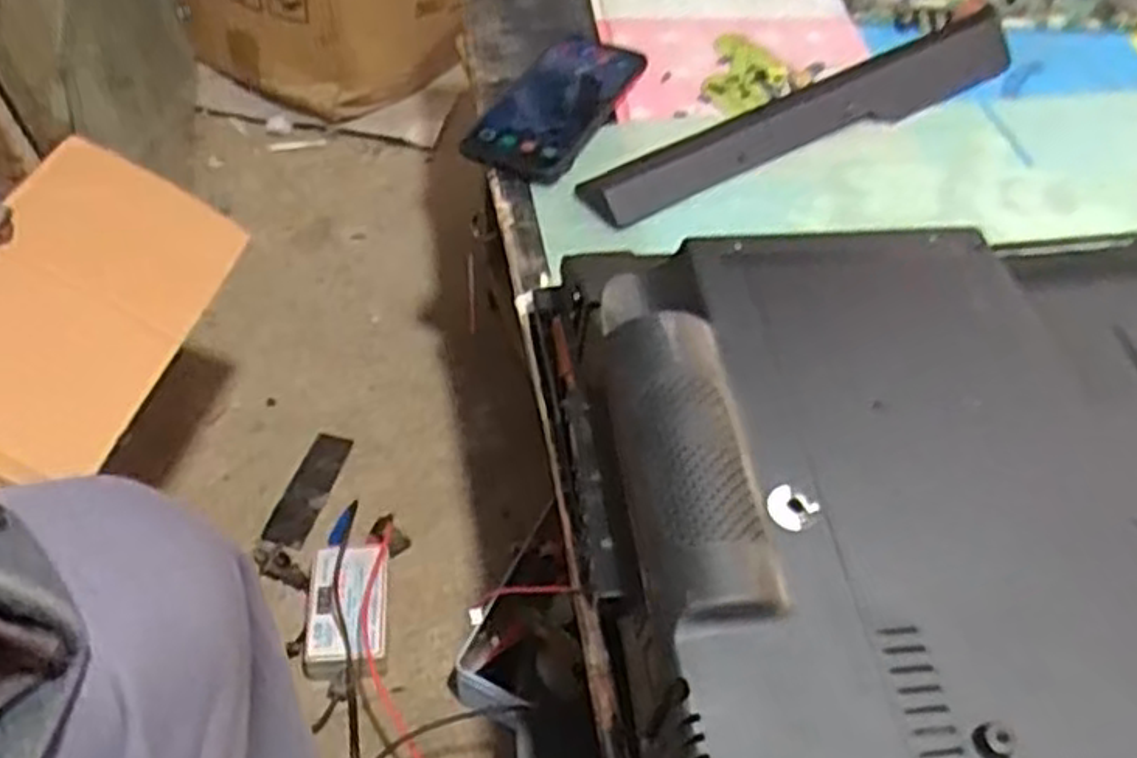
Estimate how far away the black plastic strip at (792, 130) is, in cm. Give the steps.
Edge pixels: (595, 214), (1005, 37)
Physical size across the view ~ 32.2 cm
Size in pixels = sqrt((1005 - 595)**2 + (214 - 37)**2) = 447 px
Focal length ~ 980 px
Distance from the camera = focal length * physical size / size in pixels = 980 * 32.2 / 447 = 70.6 cm
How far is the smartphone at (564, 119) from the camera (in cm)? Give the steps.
Edge pixels: (609, 44), (504, 175)
Physical size across the view ~ 12.3 cm
Size in pixels = sqrt((609 - 504)**2 + (175 - 44)**2) = 168 px
Distance from the camera = focal length * physical size / size in pixels = 980 * 12.3 / 168 = 71.8 cm
